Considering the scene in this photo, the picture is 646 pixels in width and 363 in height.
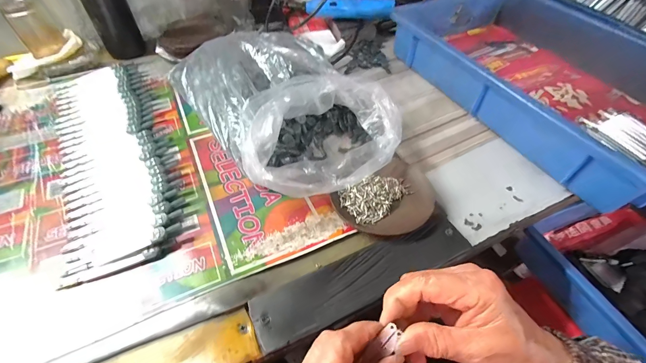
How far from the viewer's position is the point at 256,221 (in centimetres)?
34.3

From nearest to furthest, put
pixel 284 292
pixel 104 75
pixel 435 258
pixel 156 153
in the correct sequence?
1. pixel 284 292
2. pixel 435 258
3. pixel 156 153
4. pixel 104 75

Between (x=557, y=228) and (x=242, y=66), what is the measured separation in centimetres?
57.5

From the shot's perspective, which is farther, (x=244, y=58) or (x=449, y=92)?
(x=449, y=92)

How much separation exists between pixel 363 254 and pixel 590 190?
276 mm

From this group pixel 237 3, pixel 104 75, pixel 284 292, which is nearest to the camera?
pixel 284 292

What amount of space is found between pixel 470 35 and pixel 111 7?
65.0cm

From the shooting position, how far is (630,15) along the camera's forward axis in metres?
0.56

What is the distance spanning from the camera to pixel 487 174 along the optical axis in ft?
1.30

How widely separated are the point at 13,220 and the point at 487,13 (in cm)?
82.6

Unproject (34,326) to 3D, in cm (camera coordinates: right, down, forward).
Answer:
(-25.4, 12.7, 26.3)

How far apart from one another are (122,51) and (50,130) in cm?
20.1

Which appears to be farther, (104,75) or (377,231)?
(104,75)

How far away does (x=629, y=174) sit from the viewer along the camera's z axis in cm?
31.3

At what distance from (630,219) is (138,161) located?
798 mm

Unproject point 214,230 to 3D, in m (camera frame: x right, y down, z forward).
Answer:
(-0.119, 0.054, 0.335)

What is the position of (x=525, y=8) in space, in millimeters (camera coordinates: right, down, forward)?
(393, -337, 613)

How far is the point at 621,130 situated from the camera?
1.470ft

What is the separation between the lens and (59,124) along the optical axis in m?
0.43

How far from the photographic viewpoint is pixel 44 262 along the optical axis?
11.91 inches

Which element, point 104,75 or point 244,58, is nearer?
point 244,58

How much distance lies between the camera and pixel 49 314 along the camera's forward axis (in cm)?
27.1

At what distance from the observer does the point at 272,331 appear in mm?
265
